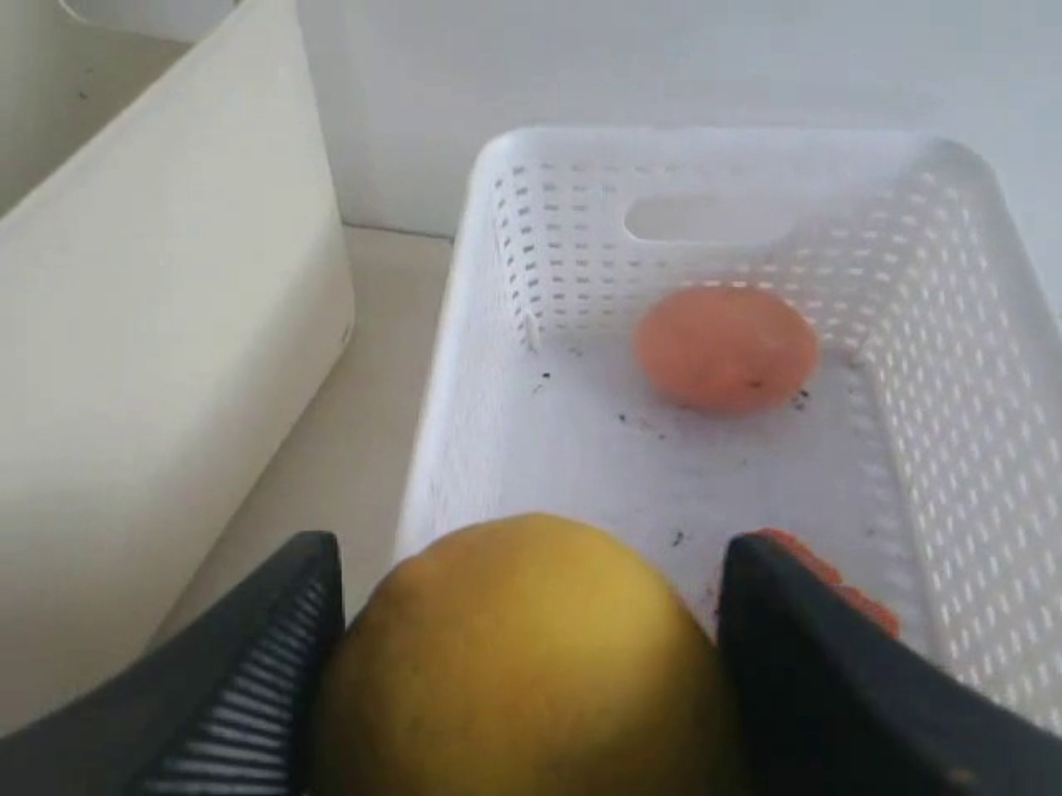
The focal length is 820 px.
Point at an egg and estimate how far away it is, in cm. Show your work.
Location: (727, 344)
Edges: (633, 349), (818, 349)
Span in the image = 818 - 633 = 185 px
Physical span ≈ 6.1 cm
Depth = focal length · physical span / span in the image = 820 · 6.1 / 185 = 27.0 cm
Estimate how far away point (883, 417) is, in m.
0.276
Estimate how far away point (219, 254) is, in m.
0.213
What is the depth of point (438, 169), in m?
0.325
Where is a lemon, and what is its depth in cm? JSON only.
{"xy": [523, 680], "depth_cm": 8.3}
